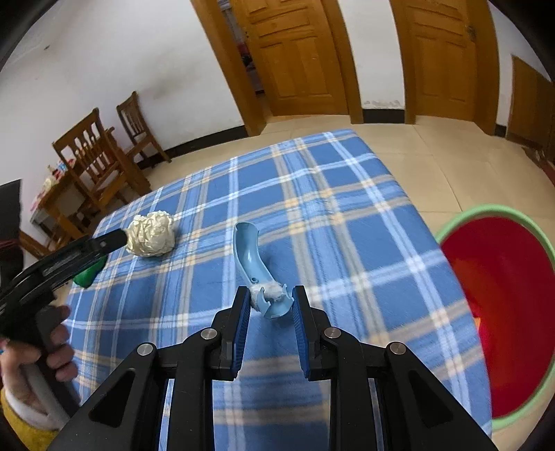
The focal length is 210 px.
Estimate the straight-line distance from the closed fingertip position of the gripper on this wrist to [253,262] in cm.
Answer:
2.9

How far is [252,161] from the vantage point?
11.91 inches

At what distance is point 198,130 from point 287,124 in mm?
835

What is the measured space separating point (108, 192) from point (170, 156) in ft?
3.748

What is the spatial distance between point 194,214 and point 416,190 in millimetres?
1015

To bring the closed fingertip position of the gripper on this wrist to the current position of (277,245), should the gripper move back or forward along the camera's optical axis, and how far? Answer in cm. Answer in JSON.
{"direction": "forward", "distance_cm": 6.0}

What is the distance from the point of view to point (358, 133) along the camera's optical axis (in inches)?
51.48

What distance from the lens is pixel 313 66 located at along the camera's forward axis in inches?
51.60

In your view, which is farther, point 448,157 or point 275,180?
point 448,157

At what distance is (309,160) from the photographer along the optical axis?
0.858 feet

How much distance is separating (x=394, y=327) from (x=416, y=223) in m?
0.094

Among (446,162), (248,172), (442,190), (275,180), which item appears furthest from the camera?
(446,162)

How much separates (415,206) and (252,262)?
950mm

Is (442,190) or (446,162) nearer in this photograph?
(442,190)

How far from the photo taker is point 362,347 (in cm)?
7.1

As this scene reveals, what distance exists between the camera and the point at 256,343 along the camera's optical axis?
0.140 m

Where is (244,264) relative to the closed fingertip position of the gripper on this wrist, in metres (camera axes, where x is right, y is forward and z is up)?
(-0.021, 0.014, 0.018)

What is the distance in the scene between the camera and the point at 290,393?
11.1 cm

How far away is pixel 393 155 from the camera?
106.8 centimetres

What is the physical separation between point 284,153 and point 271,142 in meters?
1.408

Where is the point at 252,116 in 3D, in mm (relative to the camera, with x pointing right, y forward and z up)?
(-177, 1609, 1022)

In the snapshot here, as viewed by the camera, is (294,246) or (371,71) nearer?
(294,246)

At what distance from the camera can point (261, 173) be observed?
274 mm

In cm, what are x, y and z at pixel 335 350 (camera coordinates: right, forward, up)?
(2.3, 6.8, -4.1)

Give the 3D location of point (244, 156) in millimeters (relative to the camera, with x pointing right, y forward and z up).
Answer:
(-44, 320, 128)

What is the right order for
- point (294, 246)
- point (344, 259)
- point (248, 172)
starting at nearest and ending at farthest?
point (344, 259), point (294, 246), point (248, 172)

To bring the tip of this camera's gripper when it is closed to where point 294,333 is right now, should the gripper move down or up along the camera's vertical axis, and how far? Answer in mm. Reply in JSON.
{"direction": "down", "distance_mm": 29}
